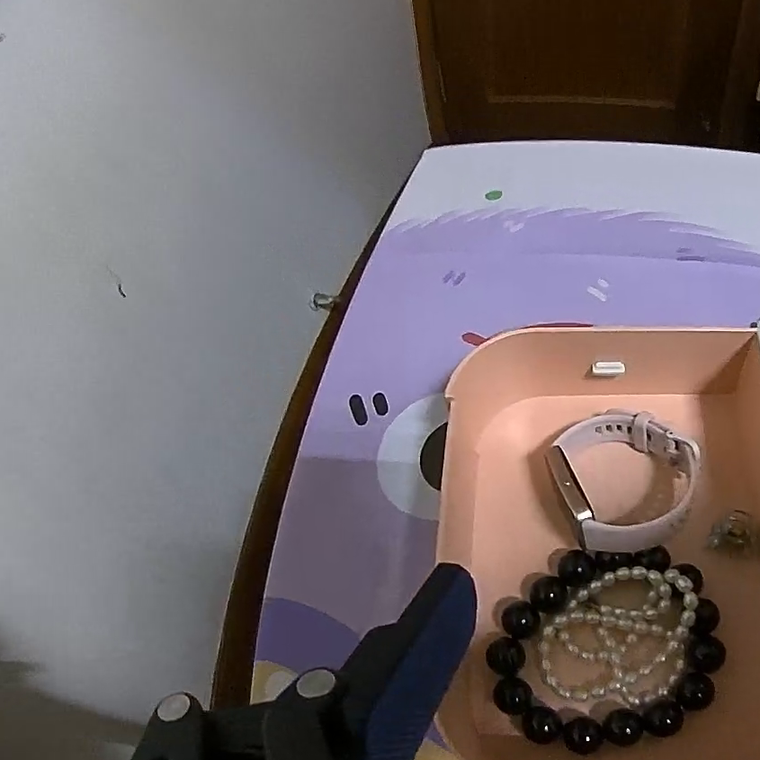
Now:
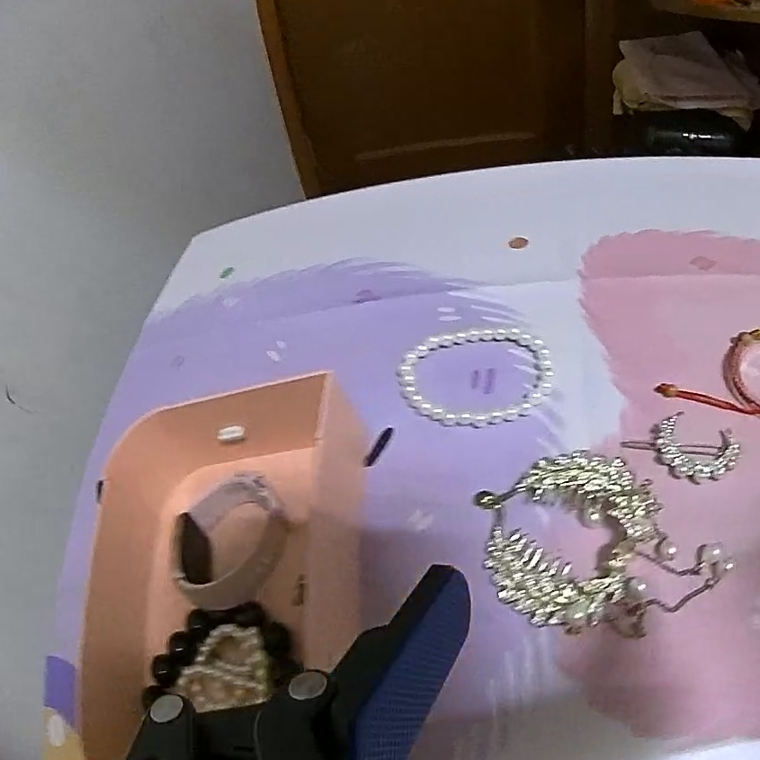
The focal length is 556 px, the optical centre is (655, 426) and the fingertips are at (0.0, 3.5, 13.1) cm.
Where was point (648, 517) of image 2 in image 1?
out of view
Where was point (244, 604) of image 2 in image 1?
[652, 548]
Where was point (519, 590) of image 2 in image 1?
out of view
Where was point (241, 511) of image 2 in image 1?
[603, 449]
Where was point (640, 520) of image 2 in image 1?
out of view
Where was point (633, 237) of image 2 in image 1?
out of view
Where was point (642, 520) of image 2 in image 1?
out of view
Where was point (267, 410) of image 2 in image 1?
[660, 353]
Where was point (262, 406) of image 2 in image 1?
[656, 348]
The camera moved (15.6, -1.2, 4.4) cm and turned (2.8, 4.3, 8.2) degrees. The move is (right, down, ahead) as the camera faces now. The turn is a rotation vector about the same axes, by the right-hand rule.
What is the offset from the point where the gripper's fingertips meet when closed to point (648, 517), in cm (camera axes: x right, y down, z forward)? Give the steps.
Match in image 1: out of view, so can't triangulate
Depth ≈ 21.7 cm
Right of the camera = (x − centre x) × depth ÷ focal length = (648 − 655) × 21.7 ÷ 556 = -0.3 cm
Down from the camera = (y − centre y) × depth ÷ focal length = (517 − 426) × 21.7 ÷ 556 = 3.6 cm
Offset = (right, down, depth) − fingertips = (-0.3, 3.6, 21.7) − (0.0, 3.5, 13.1) = (-0.3, 0.1, 8.6) cm
Between the fingers? no
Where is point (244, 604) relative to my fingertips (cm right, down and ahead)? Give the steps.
Match in image 1: (652, 548)
Lens distortion: too large to triangulate
Depth ≈ 16.9 cm
Right of the camera ≈ -16.5 cm
Down from the camera ≈ 7.2 cm
Offset = (right, down, depth) − fingertips = (-16.5, 7.2, 16.9) − (0.0, 3.5, 13.1) = (-16.5, 3.7, 3.8) cm
Between the fingers? no
